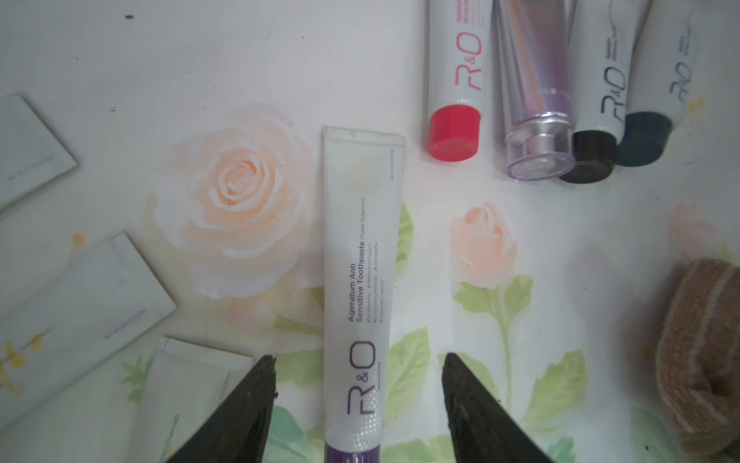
Teleop check — nudging the hand 1 inch forward, would it still be short of the tube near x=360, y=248? Write 1 for yes and 0 for no.

1

need the TCP aimed at the tube, camera frame up or down?

Up

